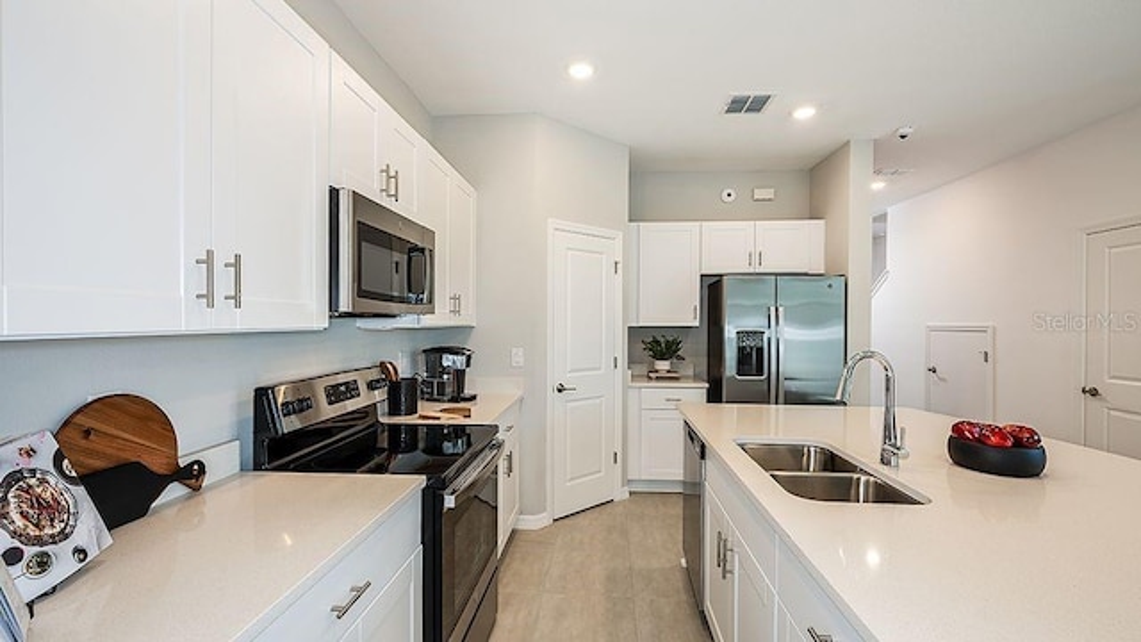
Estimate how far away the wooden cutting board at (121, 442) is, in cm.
118.3
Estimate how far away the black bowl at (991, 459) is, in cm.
151.1
